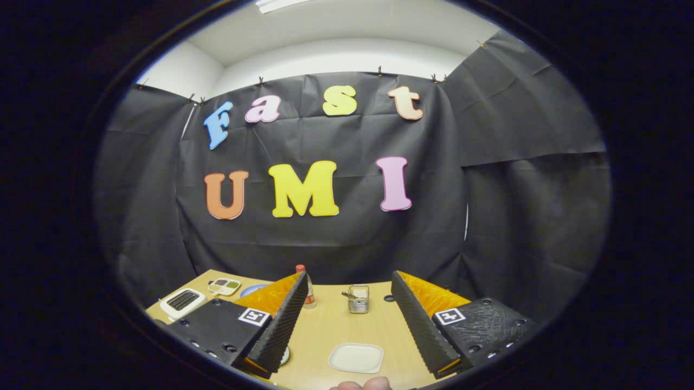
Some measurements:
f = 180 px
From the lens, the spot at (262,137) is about 855mm away.
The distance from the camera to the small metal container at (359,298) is 537mm.
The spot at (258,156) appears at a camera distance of 863mm.
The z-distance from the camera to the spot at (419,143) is 860mm.
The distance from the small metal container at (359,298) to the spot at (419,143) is 897mm.
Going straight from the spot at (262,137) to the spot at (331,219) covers 672mm.
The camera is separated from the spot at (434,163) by 869mm.
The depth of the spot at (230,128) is 838mm.
